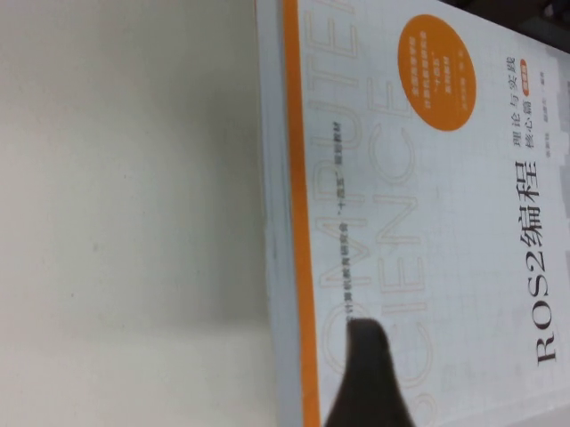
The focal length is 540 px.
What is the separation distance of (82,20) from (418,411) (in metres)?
0.223

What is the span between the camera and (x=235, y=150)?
0.916 ft

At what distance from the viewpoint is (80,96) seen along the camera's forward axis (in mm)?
240

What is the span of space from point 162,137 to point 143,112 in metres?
0.014

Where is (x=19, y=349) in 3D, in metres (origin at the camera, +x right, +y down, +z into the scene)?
(-0.103, 0.051, 0.214)

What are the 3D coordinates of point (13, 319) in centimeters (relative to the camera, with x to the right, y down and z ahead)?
(-10.5, 3.9, 21.4)

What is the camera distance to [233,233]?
0.270m

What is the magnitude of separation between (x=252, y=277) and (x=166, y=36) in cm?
12.7

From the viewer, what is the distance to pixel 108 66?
25.0 cm

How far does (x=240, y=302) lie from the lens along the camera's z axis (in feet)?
0.866

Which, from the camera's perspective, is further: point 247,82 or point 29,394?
point 247,82

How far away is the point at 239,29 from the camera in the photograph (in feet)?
0.963

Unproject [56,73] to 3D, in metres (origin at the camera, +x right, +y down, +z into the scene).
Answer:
(-0.098, -0.064, 0.236)

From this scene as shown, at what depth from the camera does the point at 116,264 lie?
0.783ft

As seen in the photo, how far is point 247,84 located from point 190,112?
4.0cm

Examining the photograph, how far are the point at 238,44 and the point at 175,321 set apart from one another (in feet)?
0.494

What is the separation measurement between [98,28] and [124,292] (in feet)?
0.399

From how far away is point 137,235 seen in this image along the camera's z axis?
245 millimetres

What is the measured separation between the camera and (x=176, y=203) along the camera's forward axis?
258mm
